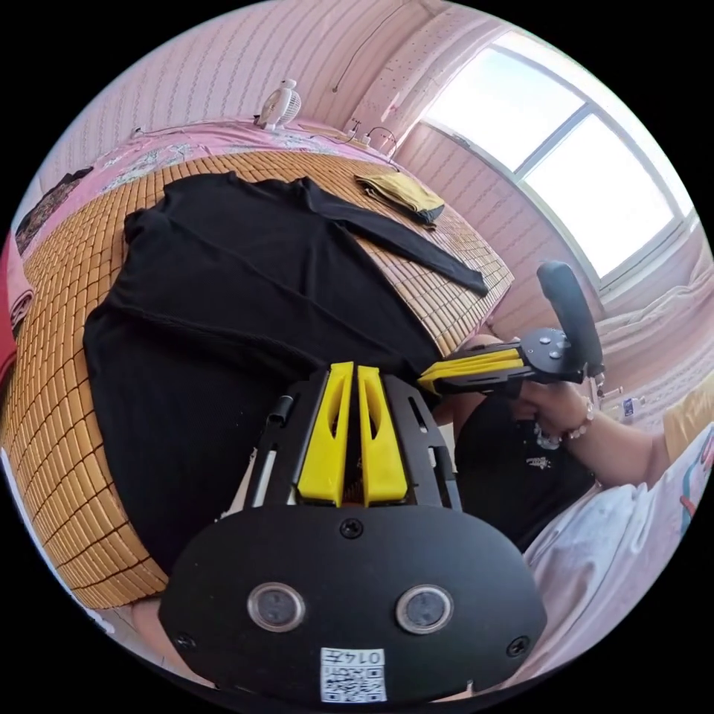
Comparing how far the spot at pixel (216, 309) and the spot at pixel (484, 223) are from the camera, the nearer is the spot at pixel (216, 309).
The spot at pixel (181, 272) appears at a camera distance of 0.180 metres.
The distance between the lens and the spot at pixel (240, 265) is 0.217 metres.
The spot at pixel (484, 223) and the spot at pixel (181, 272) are 1.537 metres apart.
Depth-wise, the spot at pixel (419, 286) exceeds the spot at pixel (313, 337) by 0.134 metres.
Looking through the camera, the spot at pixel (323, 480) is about 0.062 metres away.
